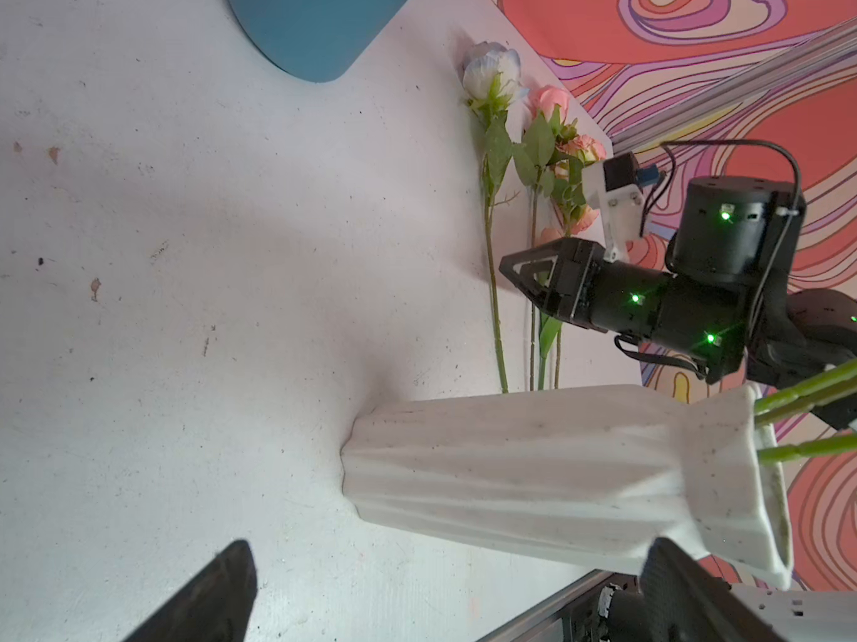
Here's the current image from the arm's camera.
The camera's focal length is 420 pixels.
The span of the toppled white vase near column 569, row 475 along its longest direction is 24.0 cm.
